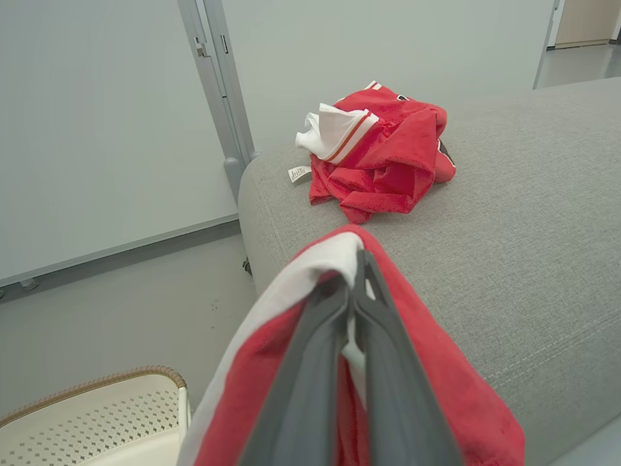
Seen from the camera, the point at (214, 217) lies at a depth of 0.905 metres.
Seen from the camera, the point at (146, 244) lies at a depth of 0.884 metres.
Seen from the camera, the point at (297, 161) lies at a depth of 0.487 metres.
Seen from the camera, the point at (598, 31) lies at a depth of 2.855 metres.
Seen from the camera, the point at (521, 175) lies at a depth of 0.358 metres.
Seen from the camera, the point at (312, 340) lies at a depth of 0.072 metres.
